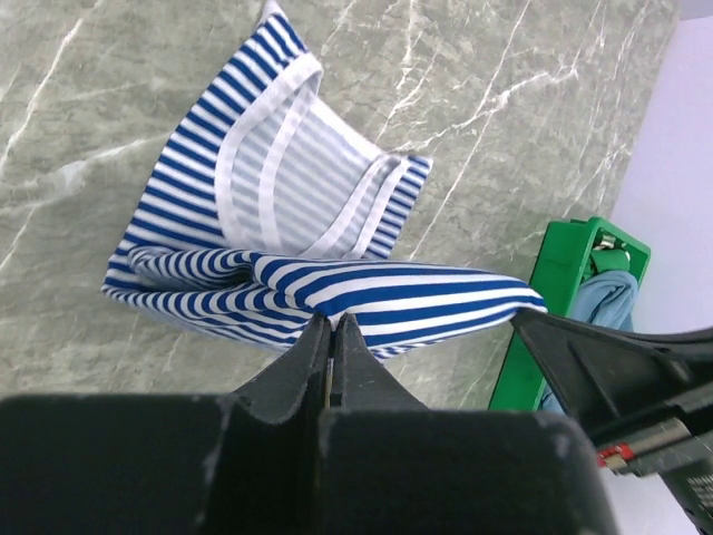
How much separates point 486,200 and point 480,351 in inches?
7.48

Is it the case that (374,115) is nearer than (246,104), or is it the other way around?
(246,104)

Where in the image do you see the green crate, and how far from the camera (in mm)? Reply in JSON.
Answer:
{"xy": [557, 289], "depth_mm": 529}

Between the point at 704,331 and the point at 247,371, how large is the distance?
0.296m

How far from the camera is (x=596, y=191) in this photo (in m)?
0.627

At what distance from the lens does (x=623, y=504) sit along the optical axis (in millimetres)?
662

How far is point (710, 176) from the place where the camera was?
24.66 inches

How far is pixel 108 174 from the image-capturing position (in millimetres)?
233

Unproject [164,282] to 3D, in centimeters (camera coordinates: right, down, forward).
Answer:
(-10.2, 0.7, 23.3)

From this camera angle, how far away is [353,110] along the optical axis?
1.060ft

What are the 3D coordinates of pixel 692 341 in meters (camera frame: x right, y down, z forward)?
(0.189, 0.040, 0.241)

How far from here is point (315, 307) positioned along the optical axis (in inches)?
5.90

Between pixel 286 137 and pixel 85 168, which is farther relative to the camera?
pixel 286 137

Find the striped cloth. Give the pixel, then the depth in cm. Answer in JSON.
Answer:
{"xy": [334, 285], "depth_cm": 15.9}

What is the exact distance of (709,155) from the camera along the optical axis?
2.066 ft

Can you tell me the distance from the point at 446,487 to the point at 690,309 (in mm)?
771

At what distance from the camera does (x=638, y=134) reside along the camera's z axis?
0.672 meters

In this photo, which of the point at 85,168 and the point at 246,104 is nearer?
the point at 85,168

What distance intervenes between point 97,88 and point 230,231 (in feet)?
0.338
